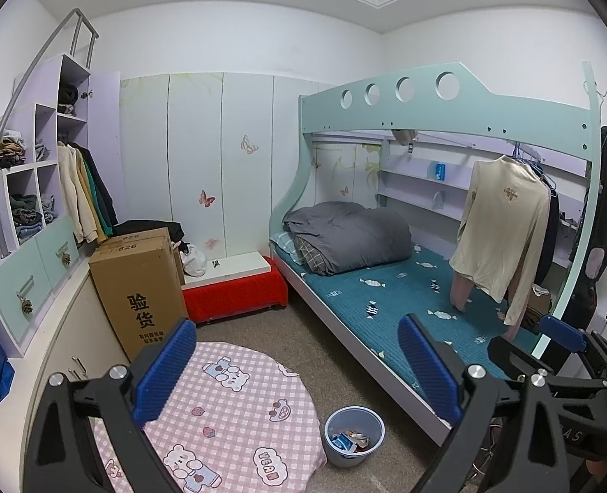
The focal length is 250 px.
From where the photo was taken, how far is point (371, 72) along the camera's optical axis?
1.971 meters

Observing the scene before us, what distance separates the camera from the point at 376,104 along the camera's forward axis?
3.618 feet

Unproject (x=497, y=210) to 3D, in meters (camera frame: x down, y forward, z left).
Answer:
(-0.150, 0.831, -0.819)

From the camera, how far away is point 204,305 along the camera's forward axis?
5.413 ft

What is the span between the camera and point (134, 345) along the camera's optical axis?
3.759 feet

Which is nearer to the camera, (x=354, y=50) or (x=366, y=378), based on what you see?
(x=366, y=378)

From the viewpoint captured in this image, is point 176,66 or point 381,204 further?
point 381,204

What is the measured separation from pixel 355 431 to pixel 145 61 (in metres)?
2.613

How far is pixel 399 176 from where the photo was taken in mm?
2210

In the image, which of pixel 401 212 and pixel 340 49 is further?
pixel 401 212

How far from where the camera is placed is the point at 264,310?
1.983 m

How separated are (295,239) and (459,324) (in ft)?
4.111

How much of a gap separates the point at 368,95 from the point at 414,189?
45.42 inches

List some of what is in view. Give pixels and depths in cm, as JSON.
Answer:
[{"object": "red-covered bench", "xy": [234, 291], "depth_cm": 173.4}, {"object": "pale blue trash bin", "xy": [354, 435], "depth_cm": 94.1}, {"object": "teal mattress", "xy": [409, 298], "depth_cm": 140.2}, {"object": "tall cardboard box", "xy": [140, 289], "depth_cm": 107.5}, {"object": "pink checked cloth", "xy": [228, 417], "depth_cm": 46.7}]

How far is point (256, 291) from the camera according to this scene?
181.6cm

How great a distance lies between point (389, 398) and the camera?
3.877 feet

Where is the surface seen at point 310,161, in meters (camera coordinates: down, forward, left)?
(-0.700, 2.012, -0.060)

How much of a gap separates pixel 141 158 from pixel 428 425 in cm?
222.1
